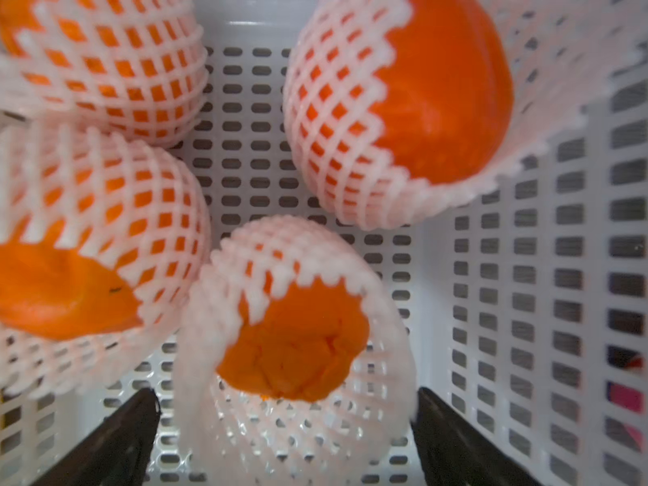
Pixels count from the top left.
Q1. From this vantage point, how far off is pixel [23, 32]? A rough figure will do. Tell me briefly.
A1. It's about 7cm away.

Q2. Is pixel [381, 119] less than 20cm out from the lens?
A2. Yep

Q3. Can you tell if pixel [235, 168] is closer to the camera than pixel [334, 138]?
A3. Nope

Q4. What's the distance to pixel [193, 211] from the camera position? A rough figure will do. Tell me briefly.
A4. Roughly 10cm from the viewpoint.

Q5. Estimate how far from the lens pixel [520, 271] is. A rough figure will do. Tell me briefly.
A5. The depth is 12cm.

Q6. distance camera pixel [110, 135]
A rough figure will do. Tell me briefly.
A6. 9cm from the camera.

